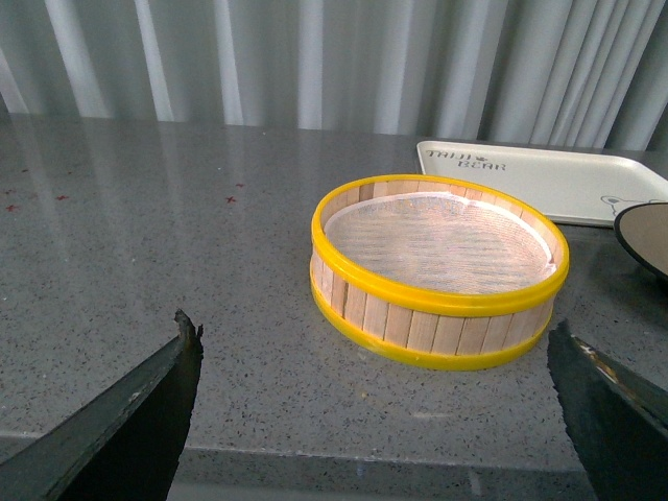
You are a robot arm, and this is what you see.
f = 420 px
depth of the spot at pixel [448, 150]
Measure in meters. 0.741m, roughly.
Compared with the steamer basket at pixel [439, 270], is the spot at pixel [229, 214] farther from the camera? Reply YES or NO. YES.
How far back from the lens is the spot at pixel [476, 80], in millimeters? I'd say 723mm.
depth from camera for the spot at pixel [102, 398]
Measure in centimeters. 7.3cm, roughly.
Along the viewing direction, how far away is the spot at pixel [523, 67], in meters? About 0.719m from the camera.
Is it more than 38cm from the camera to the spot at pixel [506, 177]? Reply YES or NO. YES.
